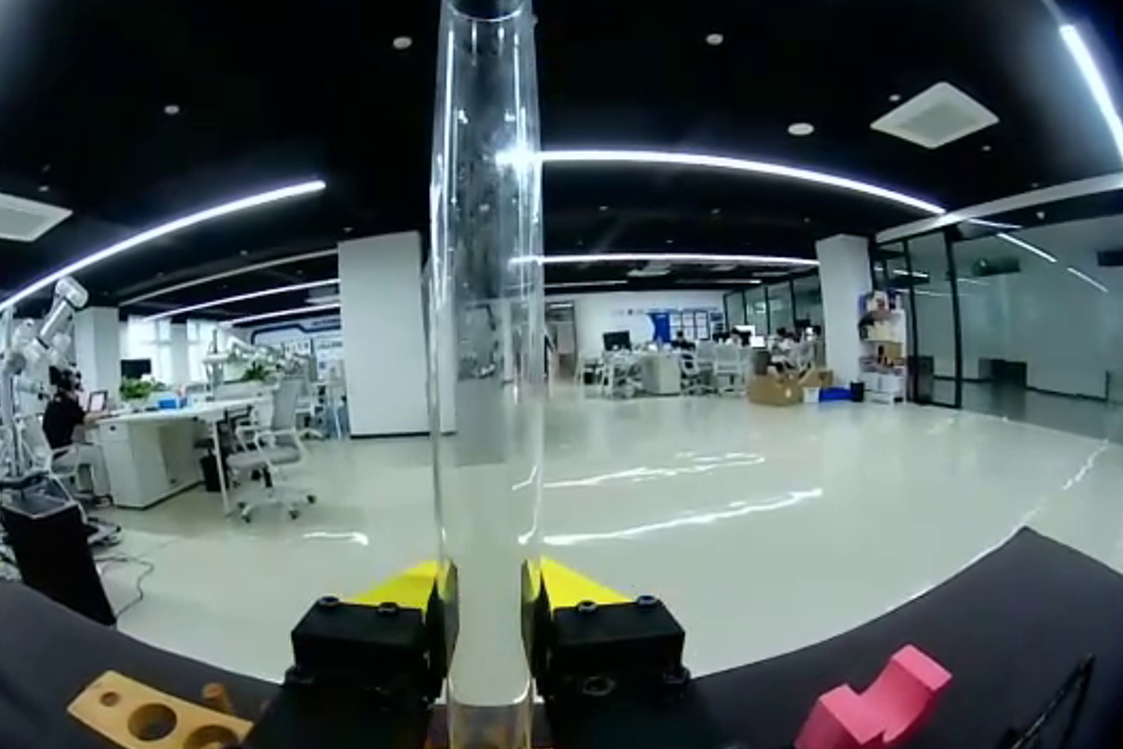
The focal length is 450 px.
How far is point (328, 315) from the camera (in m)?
5.34
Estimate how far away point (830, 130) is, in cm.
253.2
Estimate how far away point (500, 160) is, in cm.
7.9
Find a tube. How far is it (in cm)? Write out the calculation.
Pixel: (483, 335)
Edge pixels: (428, 389), (543, 389)
Apparent span = 543 − 428 = 115 px
Actual span ≈ 2.2 cm
Distance from the camera = focal length × actual span / apparent span = 450 × 2.2 / 115 = 8.6 cm
